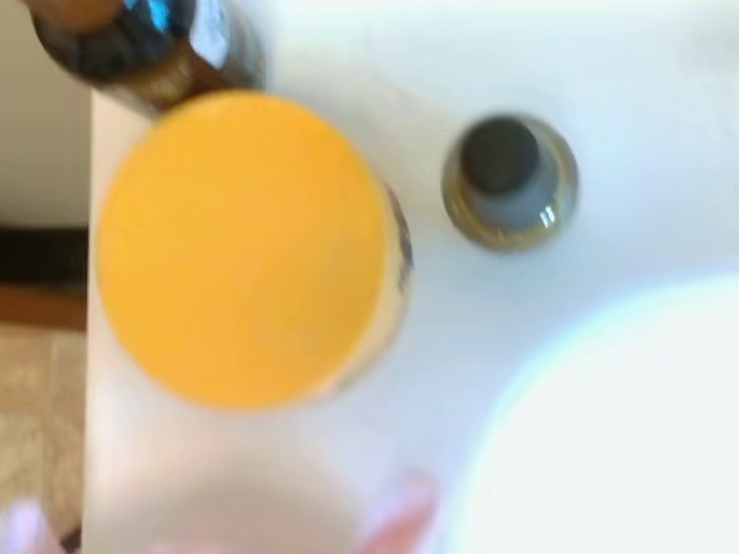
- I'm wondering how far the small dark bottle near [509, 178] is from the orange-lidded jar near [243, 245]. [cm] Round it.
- 6 cm
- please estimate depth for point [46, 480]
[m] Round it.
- 1.02 m
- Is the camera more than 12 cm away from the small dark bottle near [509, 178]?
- yes
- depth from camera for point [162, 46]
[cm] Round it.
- 24 cm
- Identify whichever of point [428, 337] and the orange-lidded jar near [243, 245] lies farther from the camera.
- point [428, 337]
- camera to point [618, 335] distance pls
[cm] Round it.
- 28 cm
